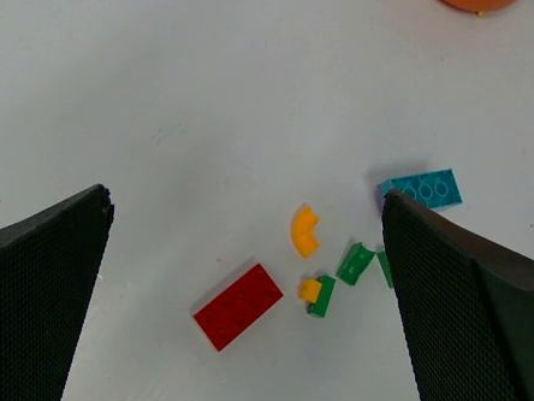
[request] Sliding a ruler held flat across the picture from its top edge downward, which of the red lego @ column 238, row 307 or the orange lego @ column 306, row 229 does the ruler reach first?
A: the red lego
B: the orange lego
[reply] B
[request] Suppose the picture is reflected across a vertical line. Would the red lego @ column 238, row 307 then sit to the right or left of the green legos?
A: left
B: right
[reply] B
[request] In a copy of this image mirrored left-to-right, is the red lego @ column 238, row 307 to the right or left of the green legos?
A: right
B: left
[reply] A
